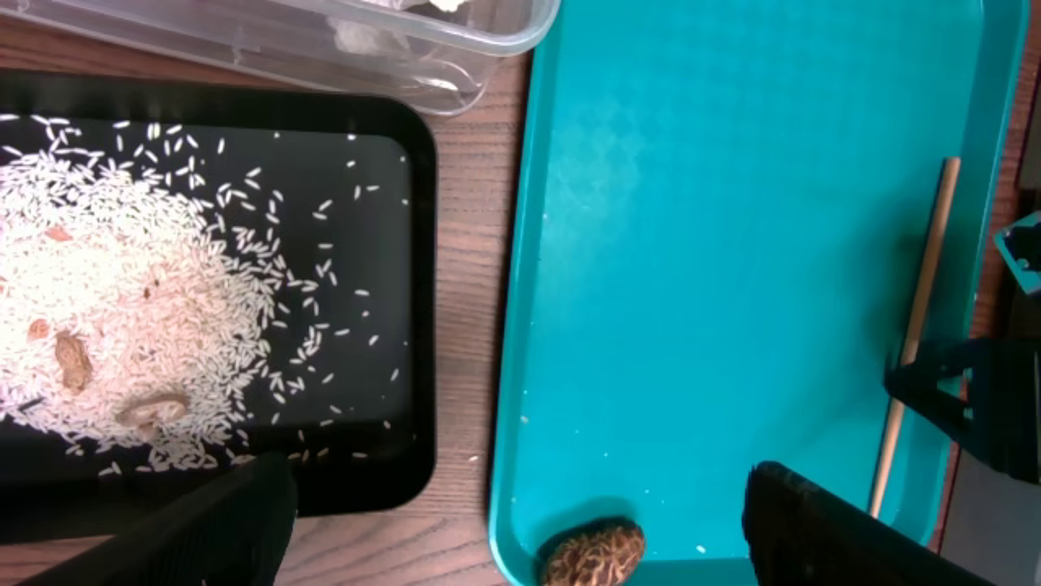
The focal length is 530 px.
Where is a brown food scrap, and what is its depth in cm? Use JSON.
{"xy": [70, 350], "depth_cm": 23.6}
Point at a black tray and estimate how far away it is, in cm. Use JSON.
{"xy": [59, 503], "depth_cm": 24.0}
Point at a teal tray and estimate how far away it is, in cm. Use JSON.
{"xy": [750, 122], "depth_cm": 30.5}
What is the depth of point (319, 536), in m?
0.277
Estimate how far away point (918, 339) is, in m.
0.346
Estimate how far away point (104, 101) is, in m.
0.218
